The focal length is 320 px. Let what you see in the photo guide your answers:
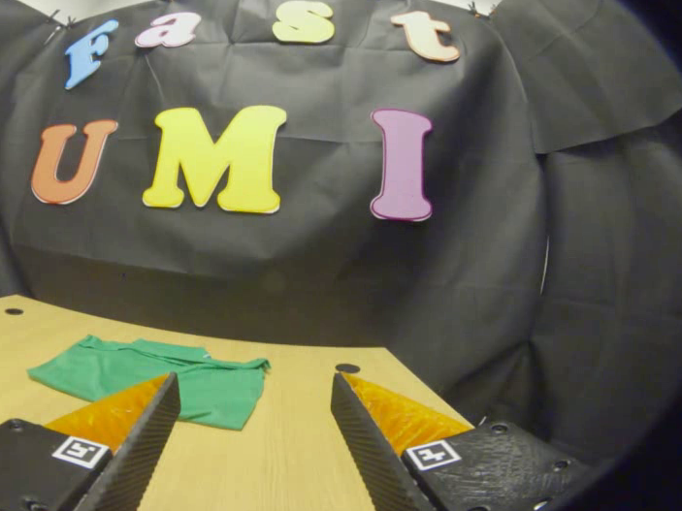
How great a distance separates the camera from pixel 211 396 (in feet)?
1.401

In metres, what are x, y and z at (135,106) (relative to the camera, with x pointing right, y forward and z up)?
(-0.563, 0.650, 0.499)

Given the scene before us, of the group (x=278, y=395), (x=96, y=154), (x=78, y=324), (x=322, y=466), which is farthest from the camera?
(x=96, y=154)

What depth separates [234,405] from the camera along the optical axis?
1.379 ft

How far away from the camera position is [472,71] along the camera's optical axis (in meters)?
0.726

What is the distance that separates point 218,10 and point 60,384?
1315 mm

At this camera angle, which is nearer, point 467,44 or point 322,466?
point 322,466

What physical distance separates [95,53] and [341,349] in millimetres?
1425

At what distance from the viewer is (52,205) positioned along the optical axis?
58.2 cm

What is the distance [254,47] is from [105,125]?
0.530m

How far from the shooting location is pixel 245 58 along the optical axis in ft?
2.318

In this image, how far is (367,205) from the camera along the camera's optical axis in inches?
27.47

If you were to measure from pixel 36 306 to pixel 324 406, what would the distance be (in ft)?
2.752

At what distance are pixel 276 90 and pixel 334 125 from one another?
0.654 ft

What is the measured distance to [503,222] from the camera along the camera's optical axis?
28.70 inches

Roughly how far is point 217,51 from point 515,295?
3.748ft

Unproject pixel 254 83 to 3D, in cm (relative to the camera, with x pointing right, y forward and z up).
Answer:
(-20.6, 70.5, 53.4)

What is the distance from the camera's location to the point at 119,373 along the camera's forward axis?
0.406 m

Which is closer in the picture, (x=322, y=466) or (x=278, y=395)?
(x=322, y=466)

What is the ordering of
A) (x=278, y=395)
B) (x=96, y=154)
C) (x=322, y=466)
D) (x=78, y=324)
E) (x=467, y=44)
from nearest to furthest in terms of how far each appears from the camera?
(x=322, y=466)
(x=278, y=395)
(x=78, y=324)
(x=96, y=154)
(x=467, y=44)

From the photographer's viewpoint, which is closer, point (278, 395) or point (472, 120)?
point (278, 395)

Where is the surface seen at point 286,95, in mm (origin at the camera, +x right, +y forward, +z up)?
(-119, 715, 480)

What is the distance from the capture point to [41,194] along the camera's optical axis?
0.572m
